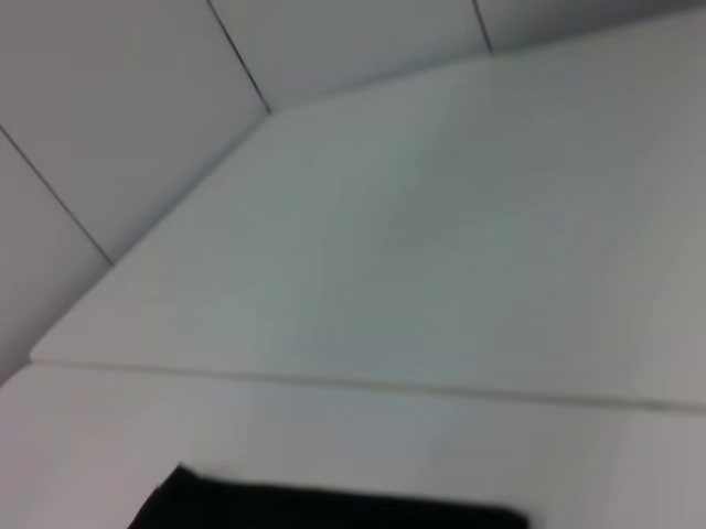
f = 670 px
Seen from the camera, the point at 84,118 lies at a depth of ninety-one centimetres.
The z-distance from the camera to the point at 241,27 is one hundred seven centimetres.
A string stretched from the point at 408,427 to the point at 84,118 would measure sixty-nine centimetres.
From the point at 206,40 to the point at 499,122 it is fifty-four centimetres.
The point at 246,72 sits one hundred twelve centimetres from the camera.
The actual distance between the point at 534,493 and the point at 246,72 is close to ninety-three centimetres.
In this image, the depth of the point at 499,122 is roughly seventy-five centimetres.
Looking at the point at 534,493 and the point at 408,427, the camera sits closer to the point at 534,493.
